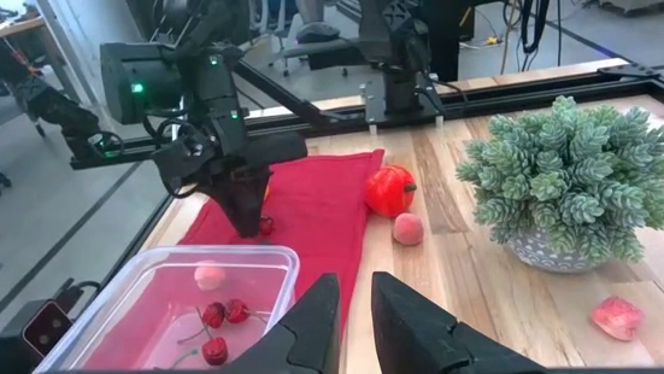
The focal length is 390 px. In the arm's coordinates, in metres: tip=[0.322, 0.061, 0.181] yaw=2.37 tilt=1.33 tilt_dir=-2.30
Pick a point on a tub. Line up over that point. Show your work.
Tub: at (192, 315)
Where the gripper would land: below the picture
Offset right in the picture ≈ -0.166 m
Offset up in the picture ≈ 0.183 m
Picture right, in the arm's axes = (cos(yaw), sin(yaw)) = (cos(2.37), sin(2.37)) = (-0.717, 0.697)
Picture up, in the arm's axes = (-sin(yaw), cos(yaw)) = (-0.697, -0.717)
Move = offset right * picture right + offset up * picture up = -0.166 * (-0.717, 0.697) + 0.183 * (-0.697, -0.717) = (-0.009, -0.247) m
New position = tip + move = (0.322, 0.061) + (-0.009, -0.247) = (0.313, -0.186) m
Distance to move = sqrt((-0.009)^2 + (-0.247)^2) = 0.247 m
Lined up to begin with (within 0.02 m)? 0.247 >= 0.02, so no
